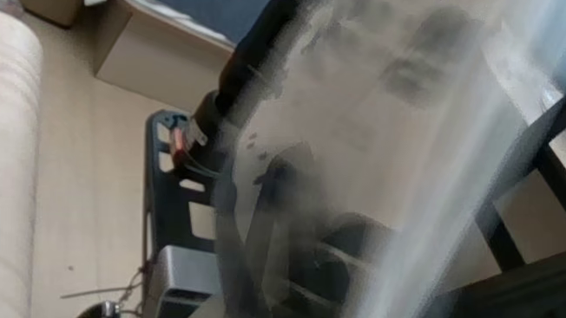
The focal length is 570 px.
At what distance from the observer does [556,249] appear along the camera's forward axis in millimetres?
317

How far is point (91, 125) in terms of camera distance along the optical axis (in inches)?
60.61

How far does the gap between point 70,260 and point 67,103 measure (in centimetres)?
50.4

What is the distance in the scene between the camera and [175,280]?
56.1 cm

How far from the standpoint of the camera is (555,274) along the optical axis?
0.291 meters

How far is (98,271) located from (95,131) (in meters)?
0.450

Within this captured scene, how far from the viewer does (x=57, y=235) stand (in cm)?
123.7

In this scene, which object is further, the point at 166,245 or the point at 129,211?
the point at 129,211

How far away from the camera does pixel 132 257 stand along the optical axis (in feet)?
4.367

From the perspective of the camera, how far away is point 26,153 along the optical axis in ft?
1.181

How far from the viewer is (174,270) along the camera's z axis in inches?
22.34

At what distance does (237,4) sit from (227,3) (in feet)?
0.091

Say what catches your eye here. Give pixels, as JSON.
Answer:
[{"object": "bag", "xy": [395, 140]}]

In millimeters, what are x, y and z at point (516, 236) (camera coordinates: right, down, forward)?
(141, 47, 344)

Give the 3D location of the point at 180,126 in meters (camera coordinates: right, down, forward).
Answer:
(-0.127, -0.041, 0.709)

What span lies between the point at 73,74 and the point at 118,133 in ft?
0.722
